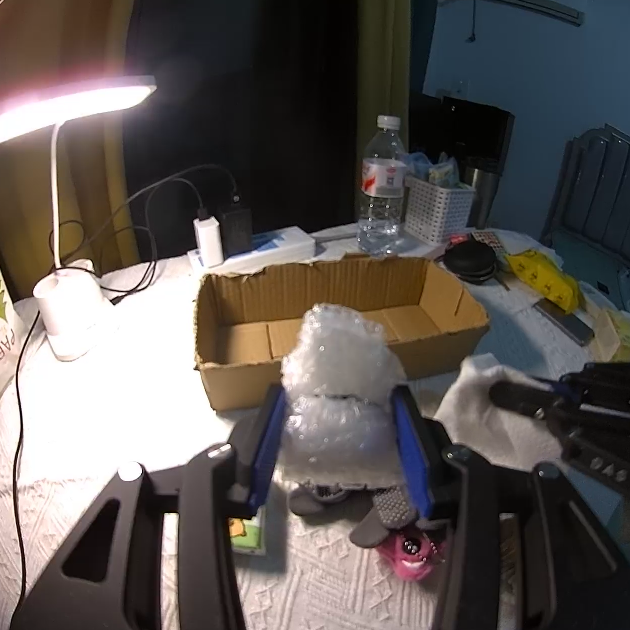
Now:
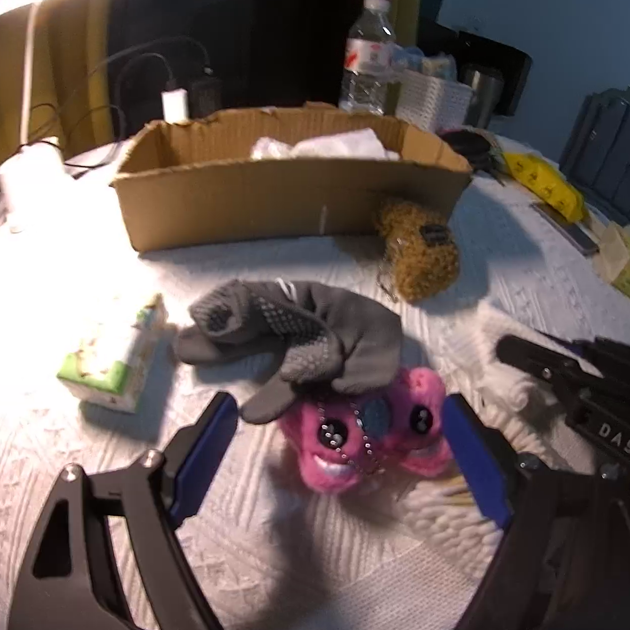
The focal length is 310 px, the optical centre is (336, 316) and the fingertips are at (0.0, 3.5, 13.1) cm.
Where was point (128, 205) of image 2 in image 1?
[213, 384]
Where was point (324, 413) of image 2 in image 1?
[404, 536]
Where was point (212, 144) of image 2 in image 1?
[261, 295]
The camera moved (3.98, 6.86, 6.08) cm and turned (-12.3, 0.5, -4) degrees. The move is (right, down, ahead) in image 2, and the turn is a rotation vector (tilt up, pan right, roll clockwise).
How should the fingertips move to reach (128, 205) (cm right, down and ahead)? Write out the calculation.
Match in image 1: (213, 384)
Lens distortion: too large to triangulate
Estimated depth ≈ 15.6 cm
Right of the camera ≈ -13.4 cm
Down from the camera ≈ -7.1 cm
From the fingertips = (right, down, depth) − fingertips = (-13.4, -7.1, 15.6) − (0.0, 3.5, 13.1) = (-13.4, -10.6, 2.5) cm
Is that point where the fingertips would close? no
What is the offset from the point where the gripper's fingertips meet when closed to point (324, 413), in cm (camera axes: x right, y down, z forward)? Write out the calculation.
Match in image 1: (404, 536)
Lens distortion: too large to triangulate
Estimated depth ≈ 11.3 cm
Right of the camera ≈ -0.5 cm
Down from the camera ≈ 3.7 cm
From the fingertips = (right, down, depth) − fingertips = (-0.5, 3.7, 11.3) − (0.0, 3.5, 13.1) = (-0.5, 0.2, -1.8) cm
Is that point where the fingertips would close? yes
